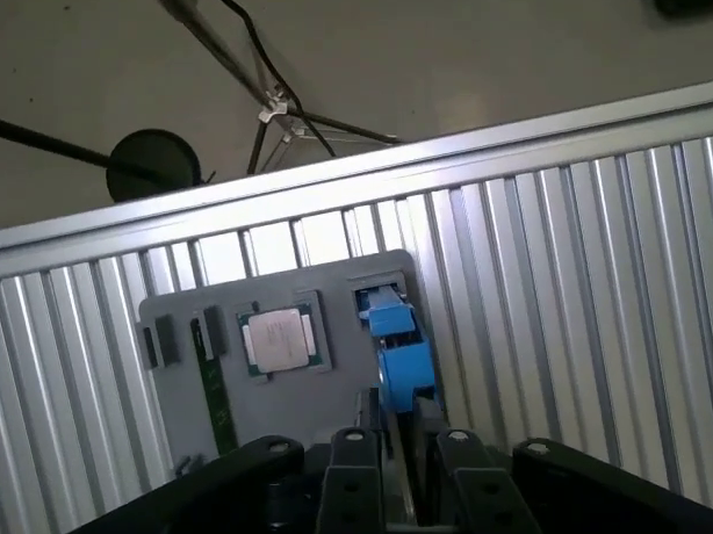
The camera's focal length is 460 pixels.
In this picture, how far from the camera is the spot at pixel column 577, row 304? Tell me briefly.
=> About 32.9 centimeters.
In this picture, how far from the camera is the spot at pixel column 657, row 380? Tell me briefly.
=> About 32.8 centimeters.
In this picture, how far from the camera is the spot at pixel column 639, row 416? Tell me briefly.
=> About 33.0 centimeters.
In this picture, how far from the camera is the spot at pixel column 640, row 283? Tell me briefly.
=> About 32.8 centimeters.
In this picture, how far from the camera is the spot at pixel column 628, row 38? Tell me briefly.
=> About 109.9 centimeters.
